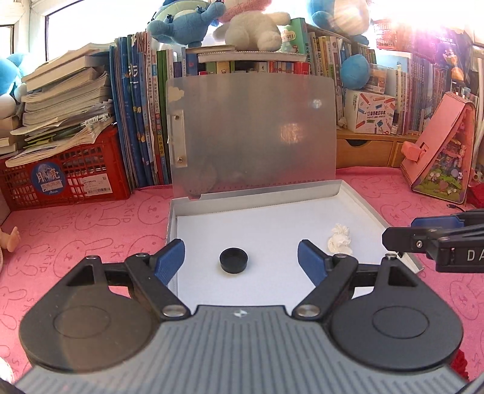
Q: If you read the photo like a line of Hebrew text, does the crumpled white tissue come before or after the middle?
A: Before.
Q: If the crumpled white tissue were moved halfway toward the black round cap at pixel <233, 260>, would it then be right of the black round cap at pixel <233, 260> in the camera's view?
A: Yes.
